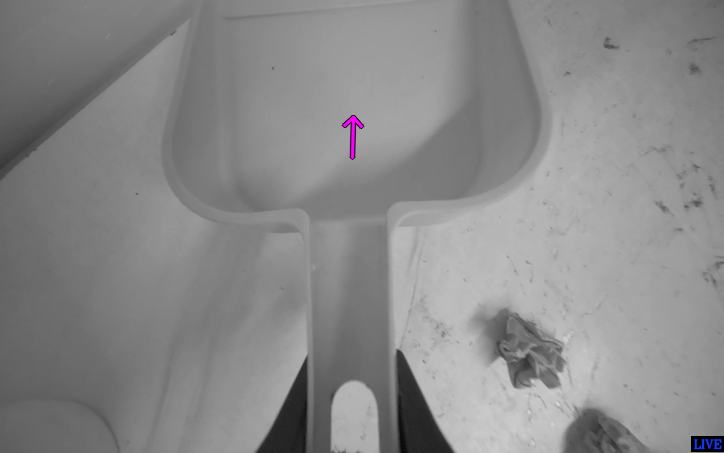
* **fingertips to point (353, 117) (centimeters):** 11.7
